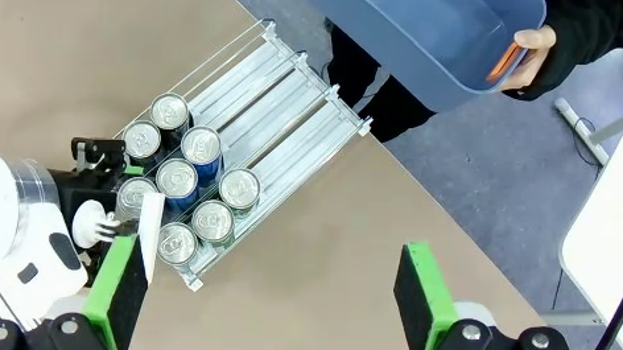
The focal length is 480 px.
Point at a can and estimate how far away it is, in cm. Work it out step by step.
Position in the image: (213, 219)
Edge pixels: (212, 201), (212, 243)
Size in pixels = 243 − 201 = 42 px
True size ≈ 5.2 cm
Distance from the camera = focal length × true size ÷ size in pixels = 480 × 5.2 ÷ 42 = 59.4 cm
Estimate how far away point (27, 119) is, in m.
0.734
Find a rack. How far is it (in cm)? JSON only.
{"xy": [280, 120], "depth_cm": 75.9}
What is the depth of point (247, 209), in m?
0.581
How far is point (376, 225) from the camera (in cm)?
71.8
